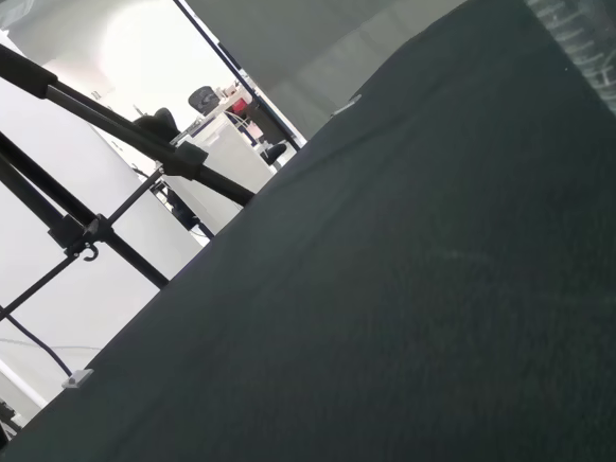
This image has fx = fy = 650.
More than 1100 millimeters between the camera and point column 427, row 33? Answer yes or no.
No.
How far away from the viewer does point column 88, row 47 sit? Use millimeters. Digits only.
6952
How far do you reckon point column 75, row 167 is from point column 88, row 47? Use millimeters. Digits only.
5081
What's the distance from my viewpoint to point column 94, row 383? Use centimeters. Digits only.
48.2
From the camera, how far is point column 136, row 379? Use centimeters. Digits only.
41.5
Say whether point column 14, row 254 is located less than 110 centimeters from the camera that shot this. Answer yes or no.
No.
